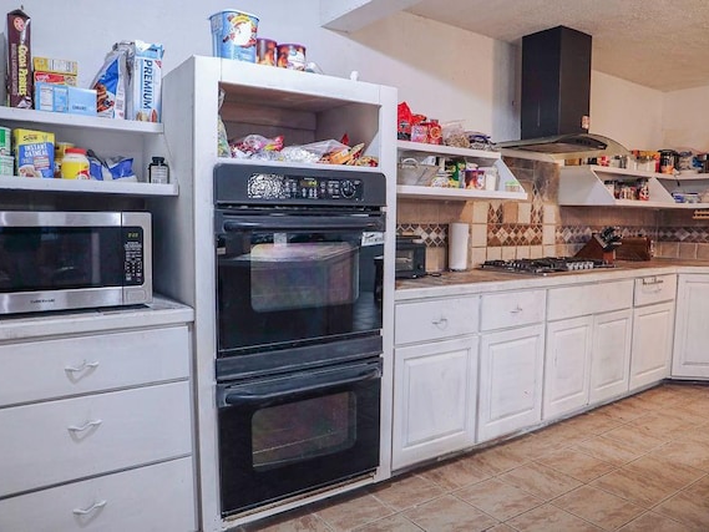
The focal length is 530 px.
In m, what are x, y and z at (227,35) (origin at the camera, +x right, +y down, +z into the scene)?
(-0.43, -0.78, 1.80)

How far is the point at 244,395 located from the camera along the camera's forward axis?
1.79 meters

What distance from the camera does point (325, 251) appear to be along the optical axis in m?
1.94

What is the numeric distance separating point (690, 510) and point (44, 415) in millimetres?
2344

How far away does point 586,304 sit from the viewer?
294cm

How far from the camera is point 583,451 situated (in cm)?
261

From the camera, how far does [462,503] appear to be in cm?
212

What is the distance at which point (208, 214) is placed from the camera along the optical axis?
1.72m

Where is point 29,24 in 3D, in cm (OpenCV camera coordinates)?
(-104, -77, 168)

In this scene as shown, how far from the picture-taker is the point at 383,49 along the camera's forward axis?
2770 millimetres

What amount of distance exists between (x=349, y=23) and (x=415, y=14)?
0.56 meters

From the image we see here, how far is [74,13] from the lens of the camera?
1.92 meters

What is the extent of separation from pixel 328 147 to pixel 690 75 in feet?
11.1

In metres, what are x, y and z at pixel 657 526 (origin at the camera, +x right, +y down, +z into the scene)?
(1.12, 0.96, 1.99)

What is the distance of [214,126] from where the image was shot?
1.72 m

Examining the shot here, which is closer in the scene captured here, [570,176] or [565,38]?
[565,38]

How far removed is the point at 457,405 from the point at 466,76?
1.91m

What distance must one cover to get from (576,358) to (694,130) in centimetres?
266

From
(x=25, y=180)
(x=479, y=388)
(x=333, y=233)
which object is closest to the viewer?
(x=25, y=180)

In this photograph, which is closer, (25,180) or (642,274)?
(25,180)

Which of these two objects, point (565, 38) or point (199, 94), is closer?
point (199, 94)

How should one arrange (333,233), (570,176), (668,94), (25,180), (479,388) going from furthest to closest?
1. (668,94)
2. (570,176)
3. (479,388)
4. (333,233)
5. (25,180)

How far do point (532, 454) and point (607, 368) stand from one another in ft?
2.88
